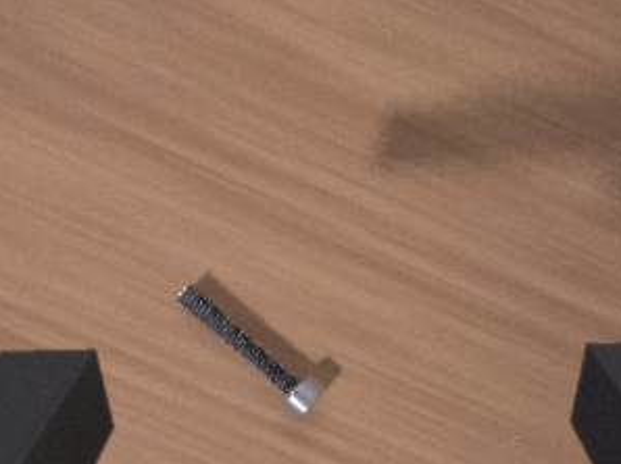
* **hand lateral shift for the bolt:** left by 3.8 cm
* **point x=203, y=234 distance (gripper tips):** 12.7 cm
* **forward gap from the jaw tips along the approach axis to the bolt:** 9.1 cm
